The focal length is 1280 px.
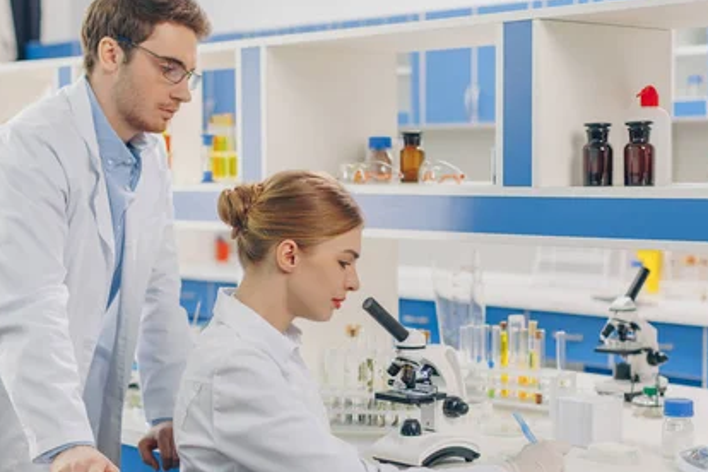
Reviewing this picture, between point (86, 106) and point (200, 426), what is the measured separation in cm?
67

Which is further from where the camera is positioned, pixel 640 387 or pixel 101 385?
pixel 640 387

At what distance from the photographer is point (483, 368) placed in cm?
288

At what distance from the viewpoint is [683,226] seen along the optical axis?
2404mm

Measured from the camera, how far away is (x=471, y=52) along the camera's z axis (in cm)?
562

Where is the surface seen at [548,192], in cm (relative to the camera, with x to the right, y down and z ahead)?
(39, -9, 259)

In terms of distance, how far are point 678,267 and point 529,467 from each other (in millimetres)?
3403

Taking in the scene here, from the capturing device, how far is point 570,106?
8.79ft

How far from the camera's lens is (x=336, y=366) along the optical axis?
2764mm

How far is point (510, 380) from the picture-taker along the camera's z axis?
9.50 ft

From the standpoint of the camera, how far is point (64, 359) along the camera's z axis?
1.99 m

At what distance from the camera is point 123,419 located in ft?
9.09

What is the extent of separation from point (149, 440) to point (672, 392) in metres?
1.28

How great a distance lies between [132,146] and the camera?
235 centimetres

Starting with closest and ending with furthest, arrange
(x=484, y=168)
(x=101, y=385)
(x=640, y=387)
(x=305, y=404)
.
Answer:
(x=305, y=404)
(x=101, y=385)
(x=640, y=387)
(x=484, y=168)

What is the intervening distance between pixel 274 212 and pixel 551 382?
1022 millimetres

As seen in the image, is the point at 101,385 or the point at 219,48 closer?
the point at 101,385

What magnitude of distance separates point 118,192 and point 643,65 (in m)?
1.23

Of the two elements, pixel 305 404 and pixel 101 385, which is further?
pixel 101 385

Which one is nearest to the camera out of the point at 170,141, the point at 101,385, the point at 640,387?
the point at 101,385

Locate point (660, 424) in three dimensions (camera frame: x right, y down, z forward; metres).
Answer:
(0.63, 0.39, 2.64)

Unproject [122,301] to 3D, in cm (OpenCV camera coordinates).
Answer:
(-43, 12, 235)

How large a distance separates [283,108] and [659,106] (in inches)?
36.5
